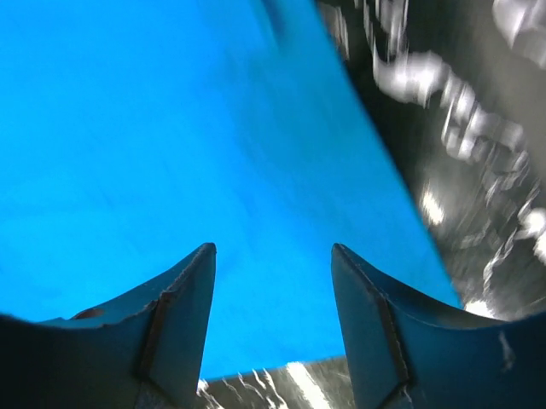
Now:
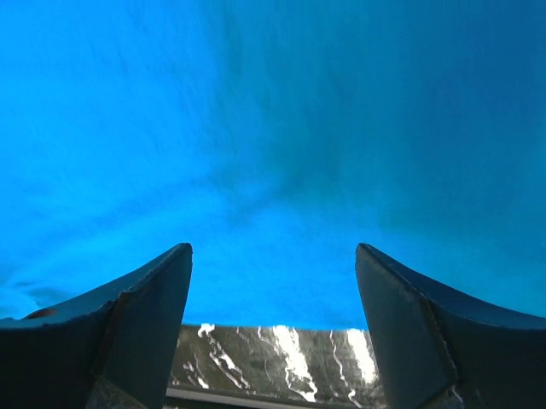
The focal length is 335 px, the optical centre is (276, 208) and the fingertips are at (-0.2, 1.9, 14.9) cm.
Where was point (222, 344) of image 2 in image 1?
[215, 398]
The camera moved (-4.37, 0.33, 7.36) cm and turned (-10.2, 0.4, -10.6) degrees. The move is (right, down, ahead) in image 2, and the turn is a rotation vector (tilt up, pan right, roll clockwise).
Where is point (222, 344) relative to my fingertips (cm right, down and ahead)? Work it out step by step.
In image 1: (215, 398)
Lens distortion: small
Without the rotation = (215, 398) rotated by (10.2, -0.4, 10.6) degrees = (191, 313)
Disparity in x = 191 − 222 = -31 px
Pixels from centre = 191 − 276 = -85 px
Depth = (focal length × move right − pixels from centre × move ahead) ÷ disparity = (335 × (-4.37) − (-85) × 7.36) ÷ (-31) = (-1463.95 − (-625.6)) ÷ (-31) = -838.35 ÷ (-31) = 27.0 cm
Right of the camera = (x − centre x) × depth ÷ focal length = (222 − 276) × 27.0 ÷ 335 = -4.4 cm
Down from the camera = (y − centre y) × depth ÷ focal length = (344 − 208) × 27.0 ÷ 335 = 11.0 cm
Offset = (right, down, depth) − fingertips = (-4.4, 11.0, 27.0) − (-0.2, 1.9, 14.9) = (-4.2, 9.1, 12.1) cm
Would closing now pinch that exact spot? no
